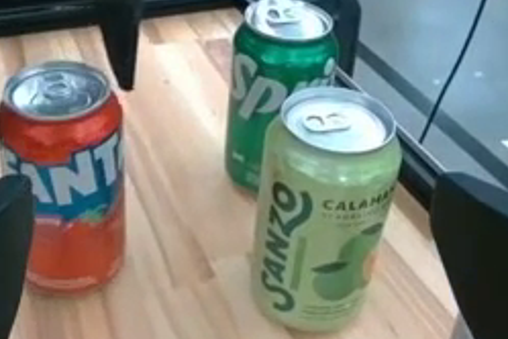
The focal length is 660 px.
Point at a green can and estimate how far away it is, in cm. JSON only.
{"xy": [331, 141], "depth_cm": 30.3}
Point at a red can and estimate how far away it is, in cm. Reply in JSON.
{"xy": [58, 111], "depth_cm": 32.3}
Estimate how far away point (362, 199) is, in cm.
30.2
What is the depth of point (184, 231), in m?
0.420
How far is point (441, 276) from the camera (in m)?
0.394
